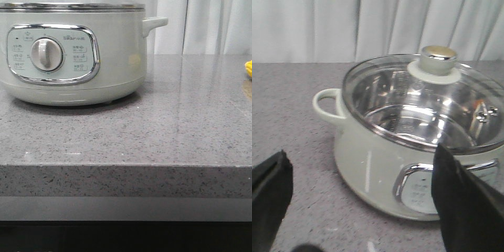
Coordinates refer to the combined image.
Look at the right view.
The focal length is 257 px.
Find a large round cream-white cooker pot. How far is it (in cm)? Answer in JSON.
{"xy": [374, 173], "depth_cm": 30.1}
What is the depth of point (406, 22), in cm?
70.4
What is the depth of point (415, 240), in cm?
32.3
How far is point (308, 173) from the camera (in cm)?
39.3
